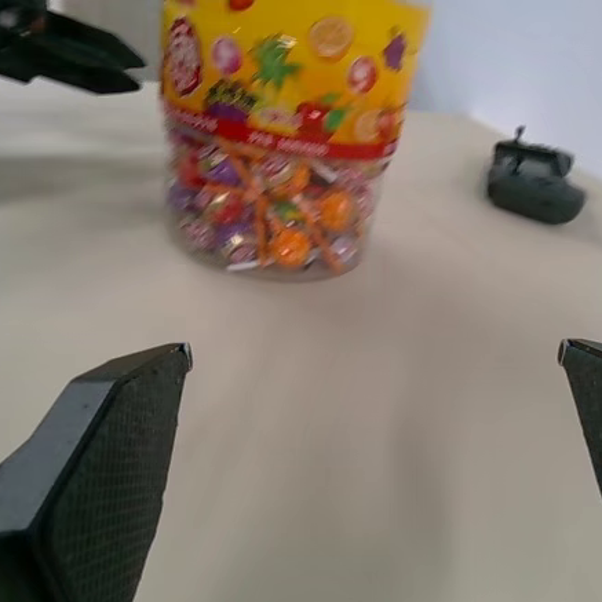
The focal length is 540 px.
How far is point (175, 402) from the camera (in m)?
0.10
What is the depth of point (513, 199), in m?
0.54
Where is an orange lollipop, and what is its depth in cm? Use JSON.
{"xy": [289, 247], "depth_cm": 32.8}
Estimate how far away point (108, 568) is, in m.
0.07
